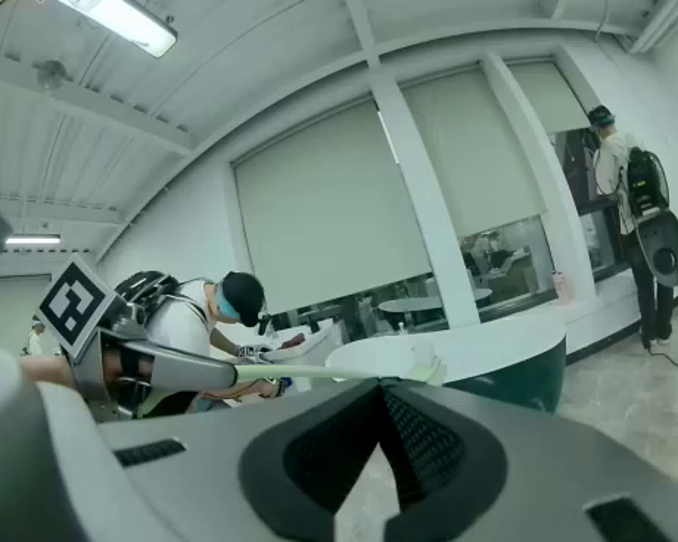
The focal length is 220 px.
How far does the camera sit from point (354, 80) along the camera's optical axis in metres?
1.519

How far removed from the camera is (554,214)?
113.2 cm

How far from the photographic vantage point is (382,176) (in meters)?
1.639

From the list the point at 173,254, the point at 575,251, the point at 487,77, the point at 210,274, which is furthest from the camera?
the point at 173,254

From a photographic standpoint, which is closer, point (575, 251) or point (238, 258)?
point (575, 251)

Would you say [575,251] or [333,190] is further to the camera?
[333,190]

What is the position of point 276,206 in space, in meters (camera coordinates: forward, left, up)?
(2.004, 0.581, 0.580)

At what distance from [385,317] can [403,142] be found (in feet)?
4.824

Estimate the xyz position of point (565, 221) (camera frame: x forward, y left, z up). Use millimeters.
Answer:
(1051, -1547, 350)

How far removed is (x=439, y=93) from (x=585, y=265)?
1.782 metres

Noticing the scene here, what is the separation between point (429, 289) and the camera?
1908 mm

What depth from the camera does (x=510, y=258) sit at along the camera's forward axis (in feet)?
4.960

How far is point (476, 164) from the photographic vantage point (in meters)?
1.379

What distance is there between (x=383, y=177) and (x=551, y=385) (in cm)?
171.8

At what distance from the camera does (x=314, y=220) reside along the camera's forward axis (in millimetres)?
1862

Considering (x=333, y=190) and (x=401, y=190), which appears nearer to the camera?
(x=401, y=190)

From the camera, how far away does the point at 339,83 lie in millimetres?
1561

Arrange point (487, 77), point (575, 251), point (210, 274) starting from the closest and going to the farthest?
point (575, 251)
point (487, 77)
point (210, 274)

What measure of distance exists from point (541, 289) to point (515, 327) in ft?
2.338

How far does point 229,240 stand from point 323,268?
3.069 ft

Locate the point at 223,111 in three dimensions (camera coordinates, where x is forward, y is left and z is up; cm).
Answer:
(176.8, 113.9, 147.7)

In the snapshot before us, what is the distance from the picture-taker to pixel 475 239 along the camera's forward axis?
160.8 centimetres

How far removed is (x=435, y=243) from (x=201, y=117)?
237.1 cm
